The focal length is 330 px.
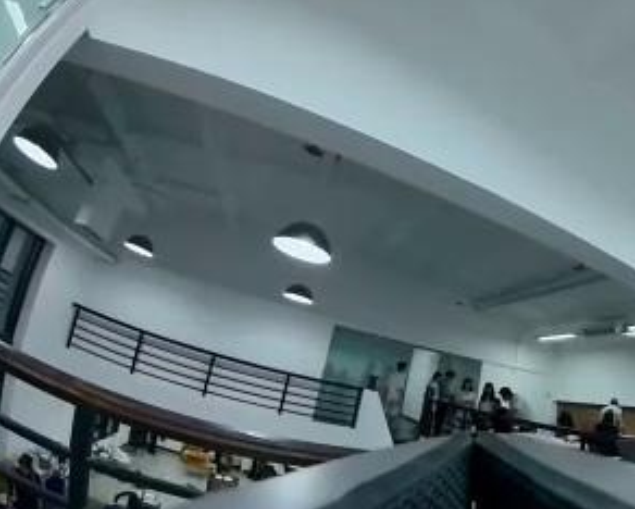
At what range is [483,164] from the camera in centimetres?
137.1

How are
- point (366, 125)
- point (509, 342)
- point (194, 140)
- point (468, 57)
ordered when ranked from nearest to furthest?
point (366, 125)
point (468, 57)
point (194, 140)
point (509, 342)

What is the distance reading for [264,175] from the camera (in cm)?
507.8

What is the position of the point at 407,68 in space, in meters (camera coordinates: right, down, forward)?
(0.381, -0.938, 1.502)

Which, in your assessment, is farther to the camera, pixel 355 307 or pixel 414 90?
pixel 355 307

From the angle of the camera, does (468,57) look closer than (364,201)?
Yes

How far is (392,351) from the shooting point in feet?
22.668

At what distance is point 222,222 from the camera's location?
7.210 metres

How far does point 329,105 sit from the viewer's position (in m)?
1.350

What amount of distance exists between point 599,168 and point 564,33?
1.127m

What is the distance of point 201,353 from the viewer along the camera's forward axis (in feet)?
22.108

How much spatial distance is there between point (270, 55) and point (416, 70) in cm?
69.6

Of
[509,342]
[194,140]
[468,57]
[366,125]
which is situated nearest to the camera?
[366,125]

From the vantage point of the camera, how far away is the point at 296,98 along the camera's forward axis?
1.339 metres

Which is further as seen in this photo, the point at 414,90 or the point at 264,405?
the point at 264,405

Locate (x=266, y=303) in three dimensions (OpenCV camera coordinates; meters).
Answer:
(-1.045, 0.973, 7.036)

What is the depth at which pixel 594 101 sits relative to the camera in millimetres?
1748

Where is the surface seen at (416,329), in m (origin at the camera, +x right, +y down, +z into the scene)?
(2.033, 1.628, 6.759)

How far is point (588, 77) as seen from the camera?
180.0 cm

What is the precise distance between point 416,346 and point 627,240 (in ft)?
19.551

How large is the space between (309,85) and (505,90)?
3.702 feet

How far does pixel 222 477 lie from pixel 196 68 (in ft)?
33.006

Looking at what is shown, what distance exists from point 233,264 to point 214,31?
586.3cm
